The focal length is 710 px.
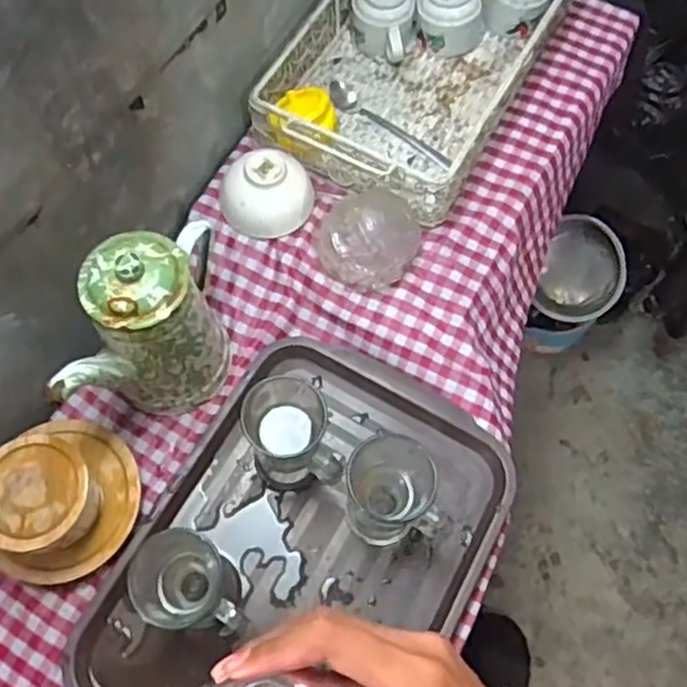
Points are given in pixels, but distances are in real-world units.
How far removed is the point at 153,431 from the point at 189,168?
30.2 cm

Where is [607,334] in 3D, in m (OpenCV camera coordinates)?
(0.598, -0.023, 1.625)

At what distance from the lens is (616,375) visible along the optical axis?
63.82 inches

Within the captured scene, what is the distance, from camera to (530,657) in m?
1.370

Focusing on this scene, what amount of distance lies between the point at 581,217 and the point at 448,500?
32.45 inches

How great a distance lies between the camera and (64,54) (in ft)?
1.755

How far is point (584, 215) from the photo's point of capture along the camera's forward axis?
136.7 centimetres

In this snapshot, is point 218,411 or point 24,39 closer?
point 24,39

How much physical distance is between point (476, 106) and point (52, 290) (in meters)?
0.558

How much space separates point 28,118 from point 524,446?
1.333 m

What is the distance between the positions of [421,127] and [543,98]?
0.534 feet

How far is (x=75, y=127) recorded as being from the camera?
0.588 m

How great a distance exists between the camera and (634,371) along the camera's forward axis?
162.1cm

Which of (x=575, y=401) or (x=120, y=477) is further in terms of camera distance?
(x=575, y=401)

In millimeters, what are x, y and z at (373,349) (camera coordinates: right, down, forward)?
(34, 6, 789)

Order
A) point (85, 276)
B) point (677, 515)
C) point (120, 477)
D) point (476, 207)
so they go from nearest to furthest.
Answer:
point (85, 276)
point (120, 477)
point (476, 207)
point (677, 515)

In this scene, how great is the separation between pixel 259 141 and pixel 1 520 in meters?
0.514

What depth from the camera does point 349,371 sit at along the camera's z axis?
2.590 ft

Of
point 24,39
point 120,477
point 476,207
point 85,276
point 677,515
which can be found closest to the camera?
point 24,39

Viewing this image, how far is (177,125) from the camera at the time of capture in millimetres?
731

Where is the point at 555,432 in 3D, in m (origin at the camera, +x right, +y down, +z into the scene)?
(0.462, 0.193, 1.571)

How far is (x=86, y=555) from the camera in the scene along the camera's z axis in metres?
0.682

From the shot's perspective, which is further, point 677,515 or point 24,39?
point 677,515
